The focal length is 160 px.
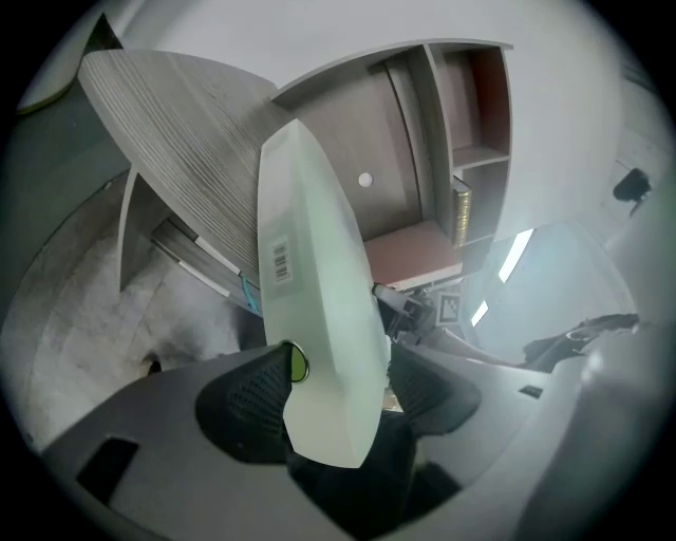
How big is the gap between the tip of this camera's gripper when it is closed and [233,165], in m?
0.188

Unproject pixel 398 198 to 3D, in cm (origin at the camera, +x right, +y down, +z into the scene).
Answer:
(21.0, -26.0, 52.7)

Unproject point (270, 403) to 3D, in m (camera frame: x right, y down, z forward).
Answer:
(-0.035, 0.067, 0.062)

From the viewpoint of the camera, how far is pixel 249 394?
51mm

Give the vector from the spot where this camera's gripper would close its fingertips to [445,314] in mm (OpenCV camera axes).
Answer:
(187, 29, 150)

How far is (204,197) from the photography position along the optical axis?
0.088 m

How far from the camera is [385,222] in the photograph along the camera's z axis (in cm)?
60.9

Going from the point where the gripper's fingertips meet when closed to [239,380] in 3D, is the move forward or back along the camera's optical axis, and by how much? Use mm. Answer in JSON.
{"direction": "back", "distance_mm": 63}

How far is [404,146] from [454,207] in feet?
0.780

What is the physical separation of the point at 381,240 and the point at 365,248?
74mm

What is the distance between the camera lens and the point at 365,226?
62.5 centimetres

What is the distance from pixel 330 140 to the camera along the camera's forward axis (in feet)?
1.247

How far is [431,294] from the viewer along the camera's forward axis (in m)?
0.281

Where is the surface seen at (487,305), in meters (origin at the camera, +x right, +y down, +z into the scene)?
(3.082, 0.756, 2.594)

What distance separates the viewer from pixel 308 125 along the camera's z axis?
344 millimetres

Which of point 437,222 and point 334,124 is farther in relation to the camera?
point 437,222

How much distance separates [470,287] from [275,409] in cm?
483.7

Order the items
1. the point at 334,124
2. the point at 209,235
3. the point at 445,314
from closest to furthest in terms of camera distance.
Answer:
the point at 209,235 → the point at 445,314 → the point at 334,124

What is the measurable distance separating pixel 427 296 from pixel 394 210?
15.54 inches

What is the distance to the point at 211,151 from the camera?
93 millimetres

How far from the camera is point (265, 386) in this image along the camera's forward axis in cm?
6.1

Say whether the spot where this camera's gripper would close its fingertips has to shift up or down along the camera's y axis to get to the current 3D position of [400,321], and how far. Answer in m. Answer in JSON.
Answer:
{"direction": "down", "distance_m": 0.045}

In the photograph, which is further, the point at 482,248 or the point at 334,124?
the point at 482,248

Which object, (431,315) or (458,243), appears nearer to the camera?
(431,315)

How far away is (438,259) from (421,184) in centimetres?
26.0

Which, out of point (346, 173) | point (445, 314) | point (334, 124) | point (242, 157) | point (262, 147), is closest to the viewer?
point (242, 157)

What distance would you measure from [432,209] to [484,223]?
245 millimetres
